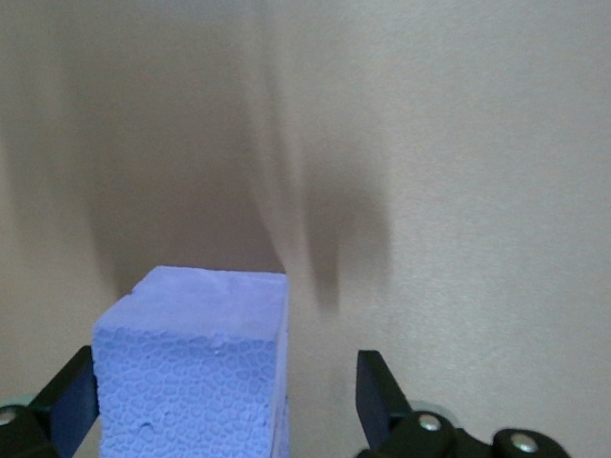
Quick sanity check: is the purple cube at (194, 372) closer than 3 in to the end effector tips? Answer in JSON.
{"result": true}
